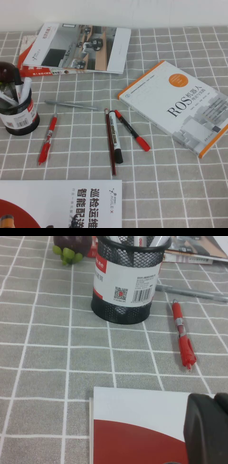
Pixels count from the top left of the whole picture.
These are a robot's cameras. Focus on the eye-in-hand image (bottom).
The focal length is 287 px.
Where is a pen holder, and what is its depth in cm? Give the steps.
Pixel: (127, 278)
Edges: (94, 275), (156, 281)
Apparent span = sqrt((156 - 94)^2 + (281 - 275)^2) = 62 px
Actual span: about 7.7 cm
Distance = focal length * actual span / apparent span = 287 * 7.7 / 62 = 35.6 cm
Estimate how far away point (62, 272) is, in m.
0.47
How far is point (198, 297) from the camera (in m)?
0.45
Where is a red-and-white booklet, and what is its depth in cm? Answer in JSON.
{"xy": [140, 426], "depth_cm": 25.2}
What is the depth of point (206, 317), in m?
0.41
